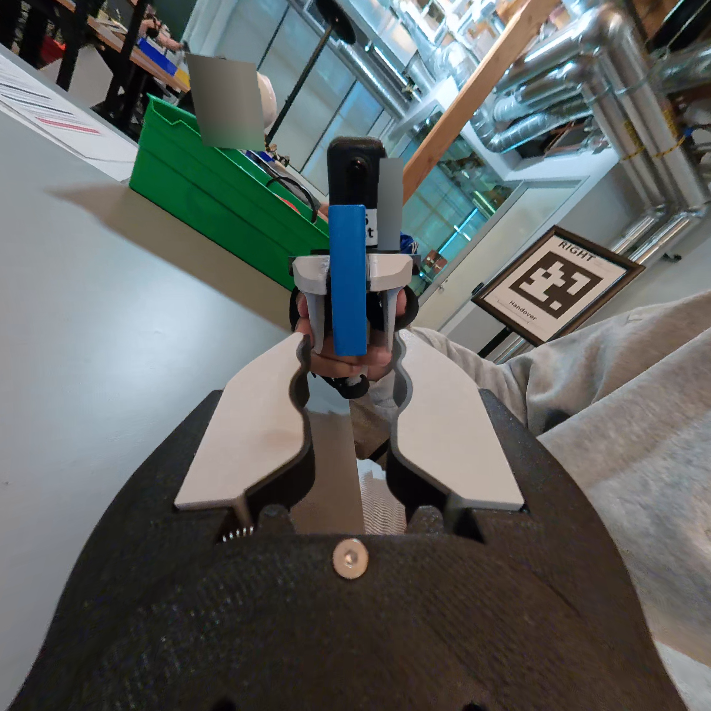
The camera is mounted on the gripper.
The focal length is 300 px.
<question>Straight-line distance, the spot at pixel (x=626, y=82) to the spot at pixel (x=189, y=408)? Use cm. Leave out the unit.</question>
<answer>295.2</answer>
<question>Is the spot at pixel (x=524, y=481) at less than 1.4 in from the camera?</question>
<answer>No.</answer>
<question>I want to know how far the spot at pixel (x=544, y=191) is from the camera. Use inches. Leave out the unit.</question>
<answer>129.2</answer>
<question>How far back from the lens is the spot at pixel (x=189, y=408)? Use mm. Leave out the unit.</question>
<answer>184</answer>
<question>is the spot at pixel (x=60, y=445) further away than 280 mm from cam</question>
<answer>No.</answer>
